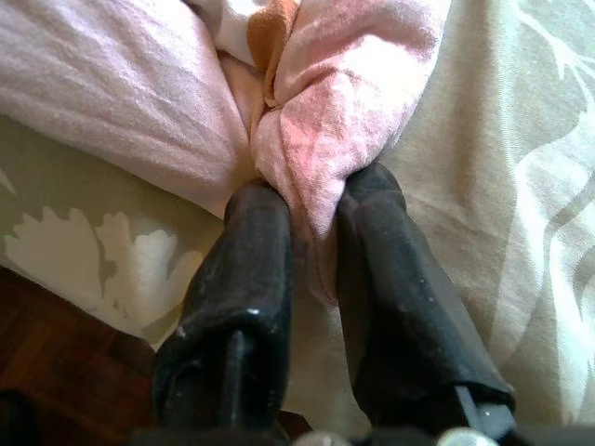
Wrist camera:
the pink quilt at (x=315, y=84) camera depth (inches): 3.2
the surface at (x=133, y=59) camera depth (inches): 3.1
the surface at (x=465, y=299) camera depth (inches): 3.5
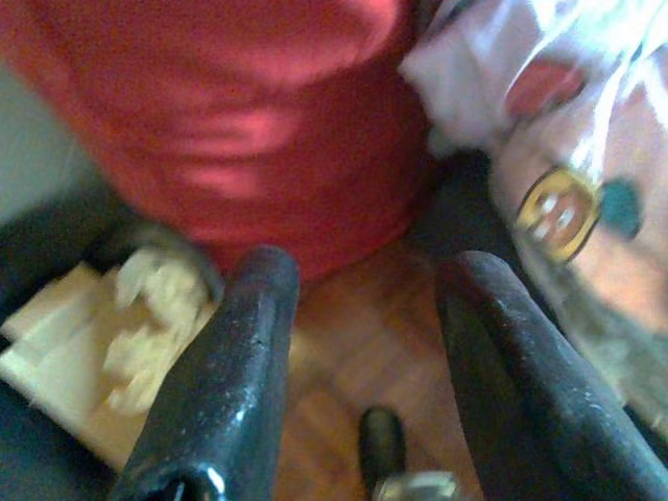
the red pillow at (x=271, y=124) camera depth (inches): 12.7
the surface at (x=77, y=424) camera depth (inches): 19.3
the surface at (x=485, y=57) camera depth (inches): 11.7
